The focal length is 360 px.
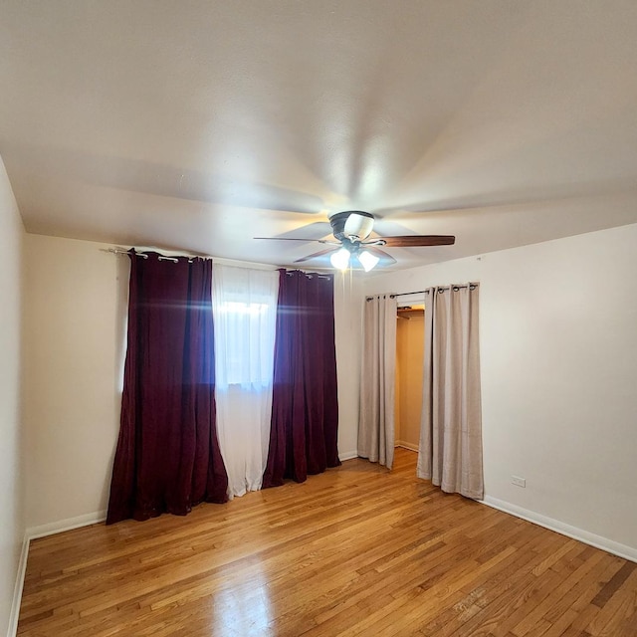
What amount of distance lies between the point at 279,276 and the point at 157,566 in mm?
2850

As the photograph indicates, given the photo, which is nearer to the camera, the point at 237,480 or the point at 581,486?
the point at 581,486

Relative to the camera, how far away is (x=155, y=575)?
2426 millimetres

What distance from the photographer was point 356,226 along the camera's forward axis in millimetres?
2279

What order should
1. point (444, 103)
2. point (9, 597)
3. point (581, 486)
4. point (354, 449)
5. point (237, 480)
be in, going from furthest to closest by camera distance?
point (354, 449), point (237, 480), point (581, 486), point (9, 597), point (444, 103)

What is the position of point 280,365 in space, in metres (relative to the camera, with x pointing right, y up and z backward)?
(-0.43, -0.53, -4.06)

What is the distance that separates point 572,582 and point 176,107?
3499mm

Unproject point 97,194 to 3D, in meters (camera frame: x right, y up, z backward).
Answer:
(-1.29, 0.72, -2.10)

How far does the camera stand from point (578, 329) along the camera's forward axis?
9.64 ft

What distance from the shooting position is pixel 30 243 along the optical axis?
293 centimetres

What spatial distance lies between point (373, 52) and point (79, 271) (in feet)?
10.1

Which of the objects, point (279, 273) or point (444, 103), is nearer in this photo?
point (444, 103)

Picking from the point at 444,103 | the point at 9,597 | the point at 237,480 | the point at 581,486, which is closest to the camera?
the point at 444,103

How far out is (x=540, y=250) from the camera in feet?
10.4

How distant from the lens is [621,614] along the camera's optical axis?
6.89ft

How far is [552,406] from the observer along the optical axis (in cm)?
306

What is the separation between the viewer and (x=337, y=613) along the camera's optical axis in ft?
6.83

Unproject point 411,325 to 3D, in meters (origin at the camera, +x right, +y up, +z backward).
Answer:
(1.40, -0.11, -5.41)

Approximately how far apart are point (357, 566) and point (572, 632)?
125 cm

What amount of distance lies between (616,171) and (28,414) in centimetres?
423

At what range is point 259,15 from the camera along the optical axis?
93 centimetres

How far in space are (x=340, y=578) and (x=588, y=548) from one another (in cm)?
194

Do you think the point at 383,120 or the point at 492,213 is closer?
the point at 383,120
